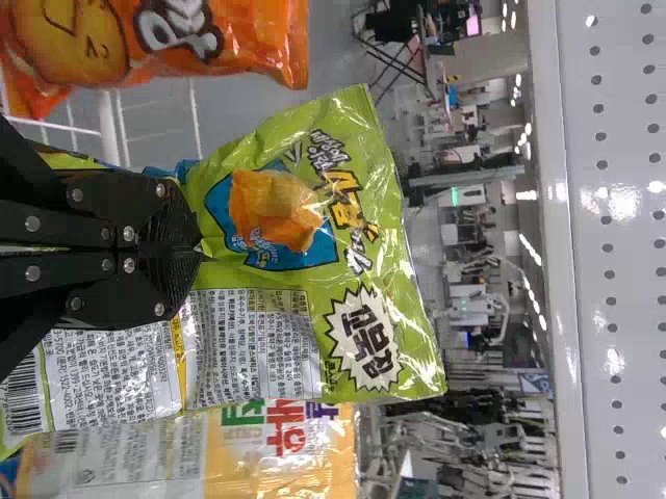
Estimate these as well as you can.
**Question:** what is distance between the Gkobukchip at <401, 272> and the spot at pixel <227, 359>
In millimetres, please. Just the number.
**Answer:** 94

**Question:** Which is the closer of the two, the spot at pixel <155, 185> or the Gkobukchip at <401, 272>?
**Answer:** spot at pixel <155, 185>

**Question:** The spot at pixel <102, 447> is how far from the spot at pixel <172, 383> (millimetres)? Just the number.
**Answer:** 115

**Question:** Next: the spot at pixel <102, 447> or the spot at pixel <227, 359>, which is closer to the camera?
**Answer:** spot at pixel <227, 359>

**Question:** From where this photo was taken, how far away is the spot at pixel <248, 384> (millimetres)? Just the number.
**Answer:** 195

**Question:** From where this photo was taken, how far away is the spot at pixel <172, 383> (millimetres)? Just the number.
**Answer:** 195

